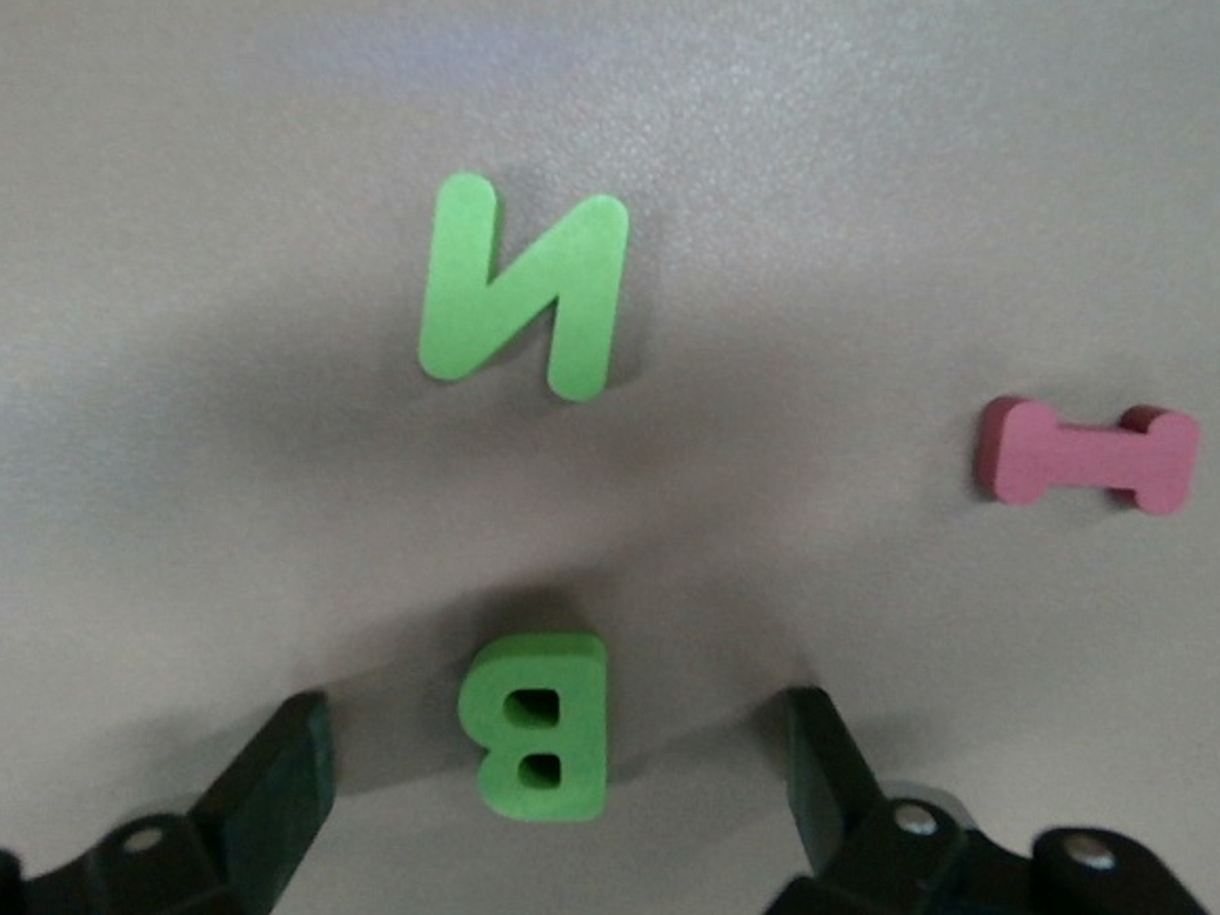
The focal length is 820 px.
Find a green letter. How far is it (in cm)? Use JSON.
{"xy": [571, 272], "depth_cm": 12.4}
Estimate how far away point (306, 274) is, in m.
0.13
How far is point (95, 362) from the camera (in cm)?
13.3
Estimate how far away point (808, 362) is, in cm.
13.4
